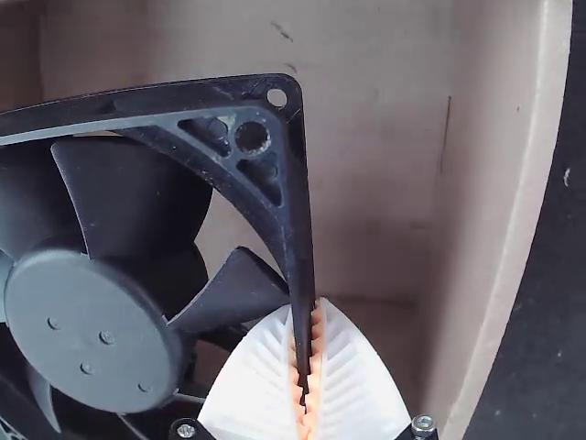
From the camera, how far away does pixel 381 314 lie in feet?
0.656

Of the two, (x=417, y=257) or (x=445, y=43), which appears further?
(x=417, y=257)

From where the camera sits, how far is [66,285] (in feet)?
0.368

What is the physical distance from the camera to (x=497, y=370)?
0.205 meters

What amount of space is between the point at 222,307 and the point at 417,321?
0.328 ft

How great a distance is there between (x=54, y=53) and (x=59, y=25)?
0.013m

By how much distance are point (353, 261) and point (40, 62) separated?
156 millimetres

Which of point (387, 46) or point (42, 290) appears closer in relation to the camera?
point (42, 290)

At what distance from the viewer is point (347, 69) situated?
162mm

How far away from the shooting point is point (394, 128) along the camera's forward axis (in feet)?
0.552

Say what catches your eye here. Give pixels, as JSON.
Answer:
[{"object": "black cooling fan", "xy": [111, 276]}]

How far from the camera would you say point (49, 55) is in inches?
6.92

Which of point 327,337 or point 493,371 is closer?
point 327,337

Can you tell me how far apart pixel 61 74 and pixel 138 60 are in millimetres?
39

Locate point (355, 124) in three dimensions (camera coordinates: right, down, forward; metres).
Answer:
(0.019, -0.037, 0.170)

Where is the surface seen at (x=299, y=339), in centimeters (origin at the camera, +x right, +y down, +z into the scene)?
(0.0, 2.7, 12.2)

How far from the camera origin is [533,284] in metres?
0.185

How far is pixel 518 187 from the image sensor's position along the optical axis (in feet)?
0.282
